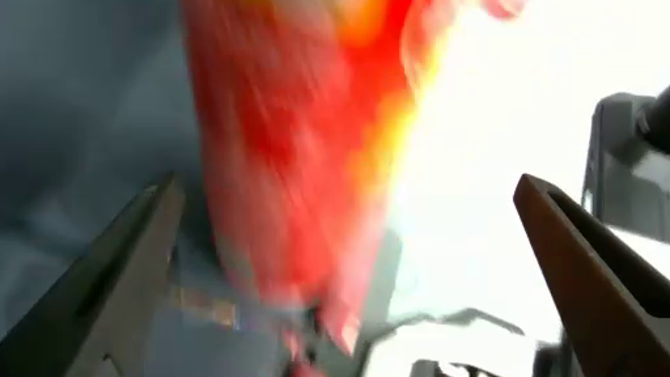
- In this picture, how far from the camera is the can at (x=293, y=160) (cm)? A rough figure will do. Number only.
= 12
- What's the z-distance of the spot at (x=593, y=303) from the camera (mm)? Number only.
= 96
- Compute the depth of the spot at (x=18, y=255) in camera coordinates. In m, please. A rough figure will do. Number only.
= 0.19
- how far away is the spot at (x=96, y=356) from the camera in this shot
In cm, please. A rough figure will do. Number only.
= 7
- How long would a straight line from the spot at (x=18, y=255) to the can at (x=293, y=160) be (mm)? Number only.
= 156
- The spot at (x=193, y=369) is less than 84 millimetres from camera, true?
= nope
